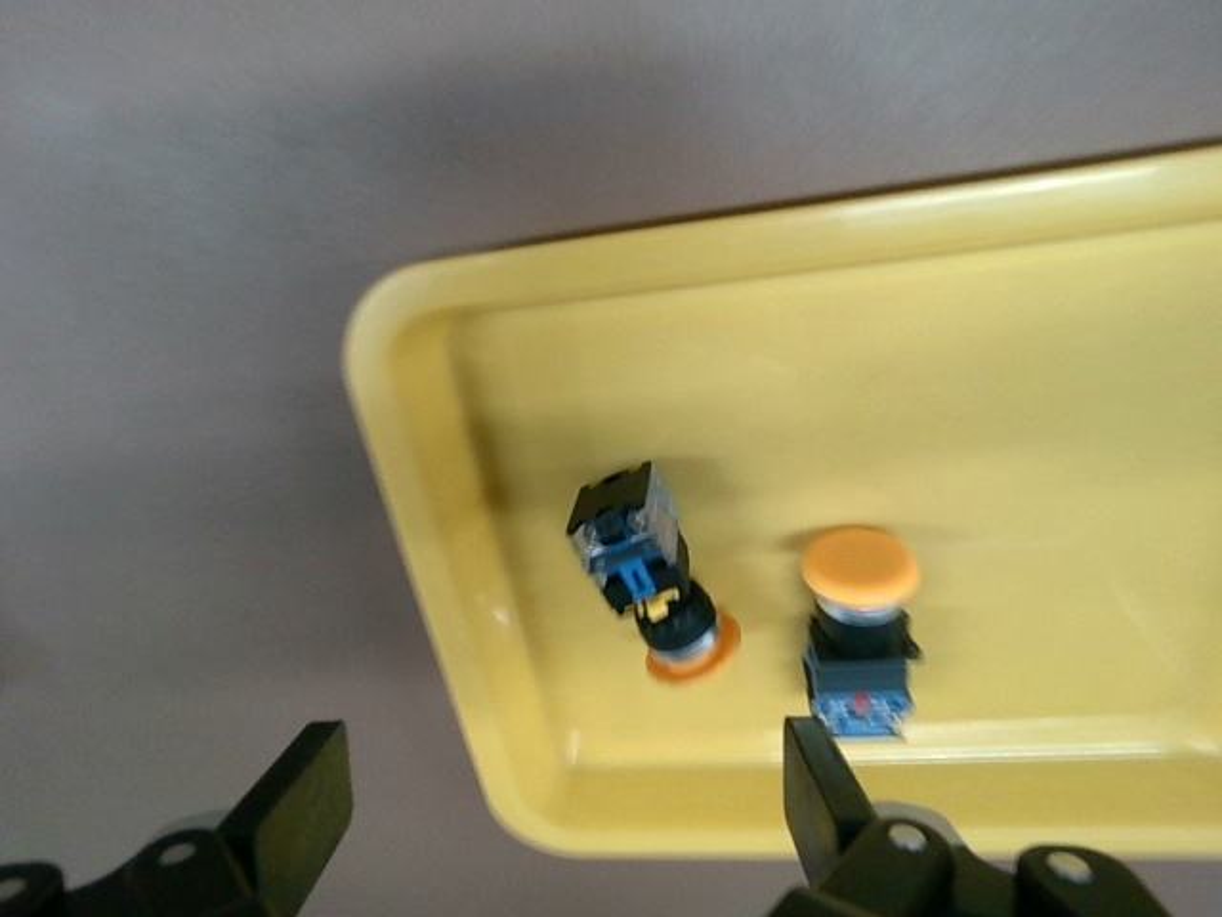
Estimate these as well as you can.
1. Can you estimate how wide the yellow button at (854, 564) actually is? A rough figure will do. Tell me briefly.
Approximately 38 millimeters.
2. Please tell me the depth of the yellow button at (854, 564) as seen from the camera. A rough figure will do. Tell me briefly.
The yellow button at (854, 564) sits about 257 millimeters away.
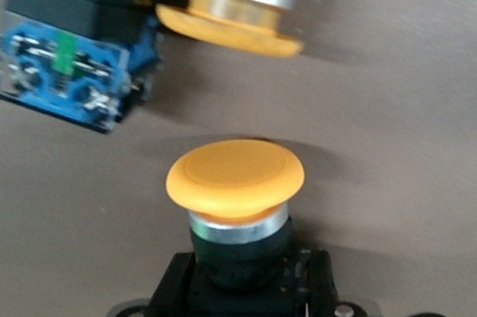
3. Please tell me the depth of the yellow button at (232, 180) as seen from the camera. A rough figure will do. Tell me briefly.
The yellow button at (232, 180) sits about 125 millimeters away.
